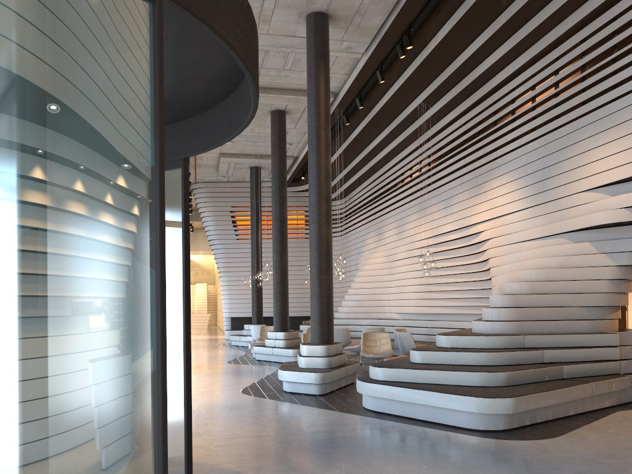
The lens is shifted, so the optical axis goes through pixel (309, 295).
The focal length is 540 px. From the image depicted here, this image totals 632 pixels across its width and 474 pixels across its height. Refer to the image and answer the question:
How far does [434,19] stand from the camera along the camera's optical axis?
29.0 ft

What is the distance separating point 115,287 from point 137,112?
1.95ft

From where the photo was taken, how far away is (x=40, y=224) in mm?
1577

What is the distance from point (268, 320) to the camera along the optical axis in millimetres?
22225

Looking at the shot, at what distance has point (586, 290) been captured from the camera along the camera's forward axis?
292 inches

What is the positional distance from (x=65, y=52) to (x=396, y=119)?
12.2 m

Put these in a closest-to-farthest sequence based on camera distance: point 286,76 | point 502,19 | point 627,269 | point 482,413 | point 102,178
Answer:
point 102,178
point 482,413
point 627,269
point 502,19
point 286,76

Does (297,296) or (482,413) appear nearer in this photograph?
(482,413)

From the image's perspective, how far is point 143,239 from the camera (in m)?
1.82

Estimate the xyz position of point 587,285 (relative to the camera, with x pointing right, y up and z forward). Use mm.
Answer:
(3776, 142, 7403)

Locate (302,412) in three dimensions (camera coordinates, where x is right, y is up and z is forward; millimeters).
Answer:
(-86, -1450, 6760)

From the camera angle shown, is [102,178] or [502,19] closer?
[102,178]

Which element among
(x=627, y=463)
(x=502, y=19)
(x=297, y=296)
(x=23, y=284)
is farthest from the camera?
(x=297, y=296)

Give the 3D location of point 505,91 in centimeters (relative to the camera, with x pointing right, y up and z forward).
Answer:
(348, 363, 968)

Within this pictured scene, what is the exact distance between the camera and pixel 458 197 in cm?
1130

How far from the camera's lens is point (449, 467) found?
4.41 metres

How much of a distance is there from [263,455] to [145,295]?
3.34 metres

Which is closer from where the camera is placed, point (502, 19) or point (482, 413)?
point (482, 413)

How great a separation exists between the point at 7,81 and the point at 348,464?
3.81 m

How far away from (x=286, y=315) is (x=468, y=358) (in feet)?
22.1

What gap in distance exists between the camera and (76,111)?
1.66 metres

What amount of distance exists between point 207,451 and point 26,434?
3630 millimetres

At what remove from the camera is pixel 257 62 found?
277 cm
